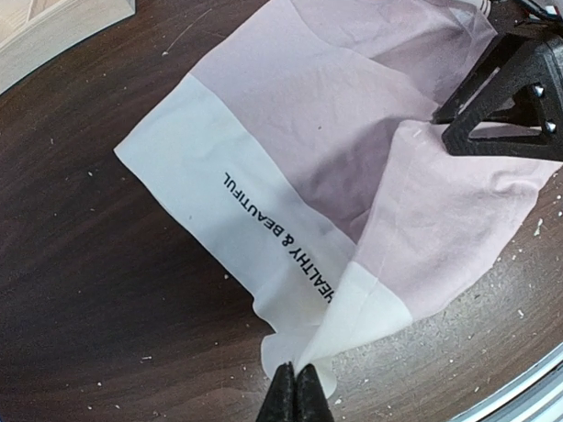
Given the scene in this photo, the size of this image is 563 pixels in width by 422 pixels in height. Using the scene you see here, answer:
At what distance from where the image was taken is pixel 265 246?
0.603 feet

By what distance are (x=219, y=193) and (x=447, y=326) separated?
0.569ft

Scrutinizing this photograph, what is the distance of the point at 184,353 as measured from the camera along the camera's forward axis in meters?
0.184

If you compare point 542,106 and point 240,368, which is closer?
point 542,106

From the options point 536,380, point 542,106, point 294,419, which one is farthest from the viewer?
point 536,380

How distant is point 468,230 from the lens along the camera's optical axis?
6.62 inches

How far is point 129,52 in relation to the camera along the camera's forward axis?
20.8 centimetres

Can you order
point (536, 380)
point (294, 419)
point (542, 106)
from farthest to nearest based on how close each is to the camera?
point (536, 380)
point (542, 106)
point (294, 419)

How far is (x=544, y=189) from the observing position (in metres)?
0.178

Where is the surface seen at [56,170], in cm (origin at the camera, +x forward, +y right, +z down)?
(20.3, -18.1, -3.4)

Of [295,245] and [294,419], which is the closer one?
[294,419]

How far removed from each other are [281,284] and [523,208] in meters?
0.174

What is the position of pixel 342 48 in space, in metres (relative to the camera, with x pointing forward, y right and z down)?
(0.195, 0.042, -0.116)

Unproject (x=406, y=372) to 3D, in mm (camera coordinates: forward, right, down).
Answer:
(174, 82, 107)

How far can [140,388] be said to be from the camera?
7.21 inches

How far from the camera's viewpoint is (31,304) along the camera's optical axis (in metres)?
0.194

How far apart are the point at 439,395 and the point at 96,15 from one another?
1.312 feet

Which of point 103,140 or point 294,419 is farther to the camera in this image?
point 103,140

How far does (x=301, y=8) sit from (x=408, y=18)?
0.081m

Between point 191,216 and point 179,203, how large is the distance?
0.012 metres

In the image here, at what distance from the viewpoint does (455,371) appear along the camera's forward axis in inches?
6.74

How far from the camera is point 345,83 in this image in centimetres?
19.1

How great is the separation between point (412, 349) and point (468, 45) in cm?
22.7
